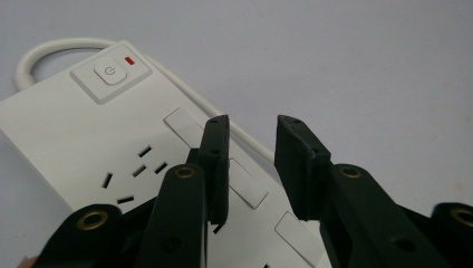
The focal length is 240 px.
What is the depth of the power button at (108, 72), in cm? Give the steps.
True size ≈ 1.3 cm
Opposite edges: (102, 79), (117, 64)
Size in the image = √((117 - 102)² + (79 - 64)²) = 21 px
Distance = focal length · true size / size in the image = 240 · 1.3 / 21 = 14.9 cm
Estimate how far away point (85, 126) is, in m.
0.131
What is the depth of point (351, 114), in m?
0.217
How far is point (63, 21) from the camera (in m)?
0.184
